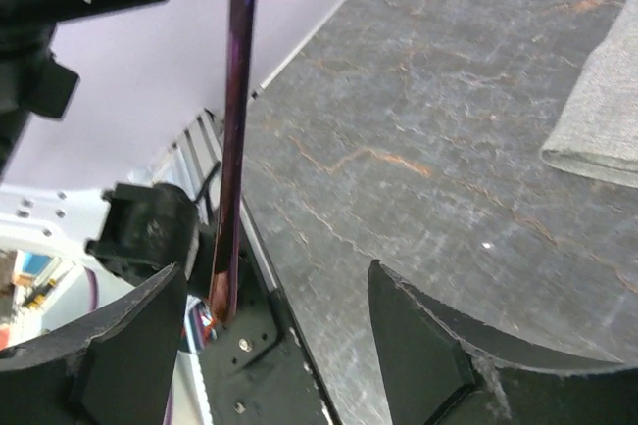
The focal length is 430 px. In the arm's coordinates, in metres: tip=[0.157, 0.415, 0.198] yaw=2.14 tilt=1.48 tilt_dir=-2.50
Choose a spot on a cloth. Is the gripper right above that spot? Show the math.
Cloth: pixel (633, 98)
Where the gripper would land: (461, 373)
Error right in the image ≈ 0.142 m
Error up in the image ≈ 0.130 m
Image right, in the arm's axes = (cos(yaw), sin(yaw)) = (cos(2.14), sin(2.14)) = (-0.539, 0.842)
Image up, in the arm's axes = (-sin(yaw), cos(yaw)) = (-0.842, -0.539)
Move = error right · image right + error up · image up = 0.142 · (-0.539, 0.842) + 0.130 · (-0.842, -0.539) = (-0.186, 0.049) m
Target = tip + move = (0.157, 0.415) + (-0.186, 0.049) = (-0.029, 0.464) m
Length of the move = √((-0.186)² + 0.049²) = 0.192 m
Lined up (within 0.02 m)? 0.192 ≥ 0.02, so no
